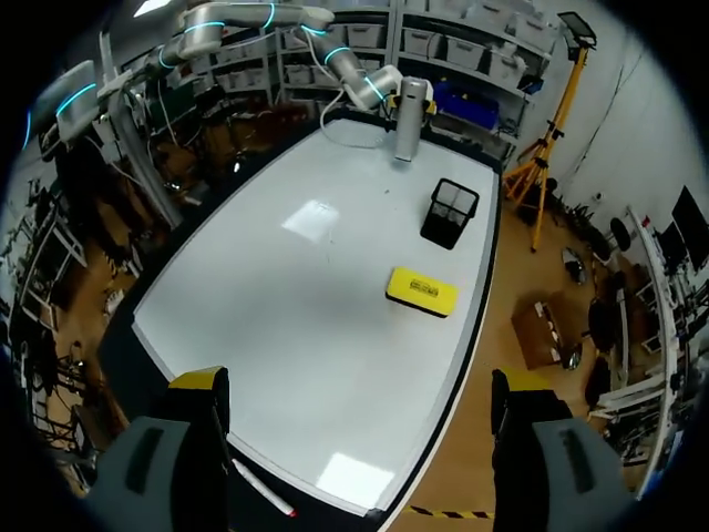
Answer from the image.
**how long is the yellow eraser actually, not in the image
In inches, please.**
4.2

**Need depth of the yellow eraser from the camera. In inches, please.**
13.9

